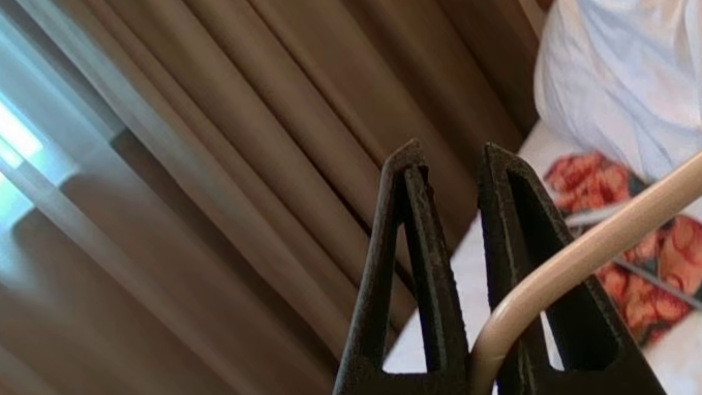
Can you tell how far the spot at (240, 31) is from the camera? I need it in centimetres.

163.4

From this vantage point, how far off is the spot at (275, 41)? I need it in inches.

67.5

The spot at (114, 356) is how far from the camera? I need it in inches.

59.2

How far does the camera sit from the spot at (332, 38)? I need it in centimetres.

183.1

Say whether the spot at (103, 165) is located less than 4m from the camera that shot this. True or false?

True

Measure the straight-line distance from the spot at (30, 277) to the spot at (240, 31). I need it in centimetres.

72.2

